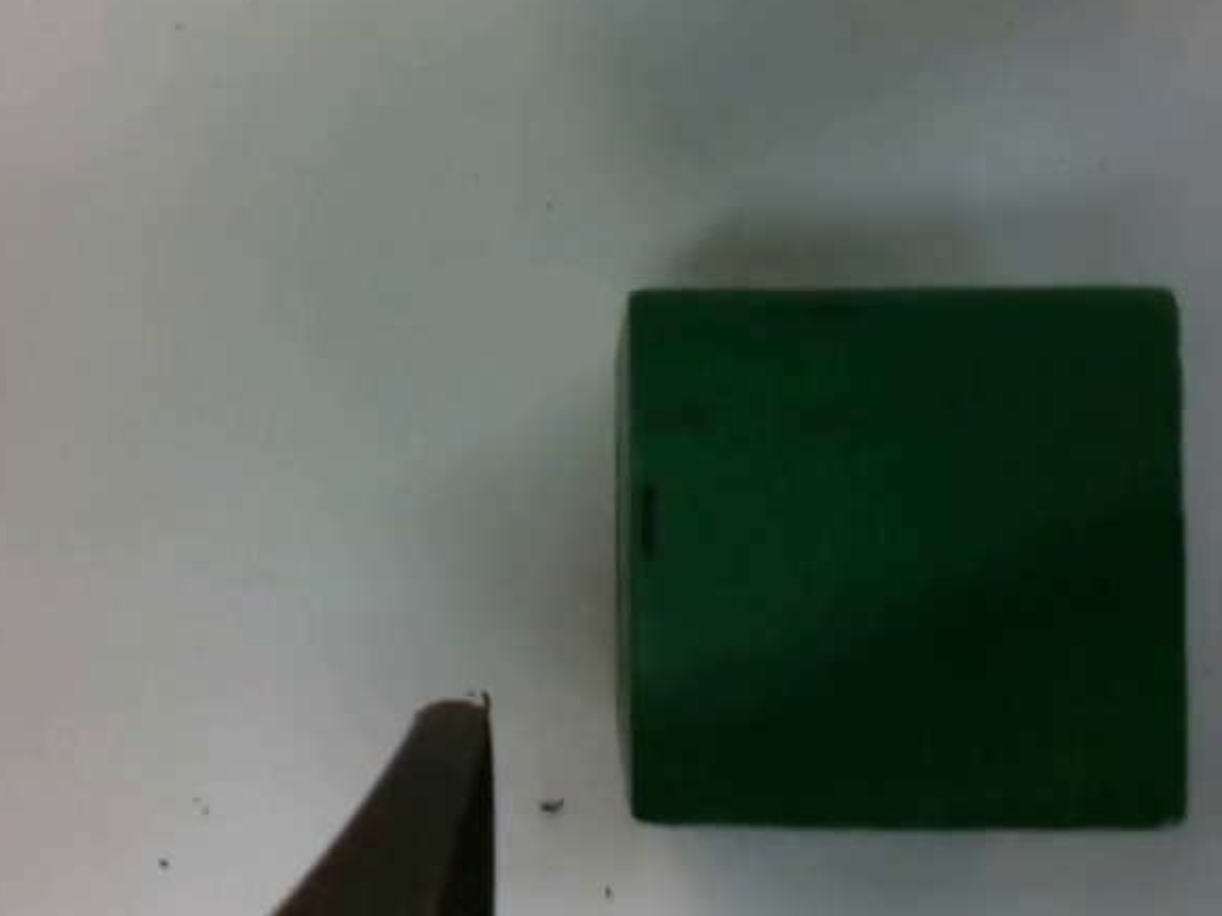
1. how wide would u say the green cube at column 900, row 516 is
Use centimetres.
around 5.0 centimetres
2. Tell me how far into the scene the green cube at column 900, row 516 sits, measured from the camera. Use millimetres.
around 117 millimetres
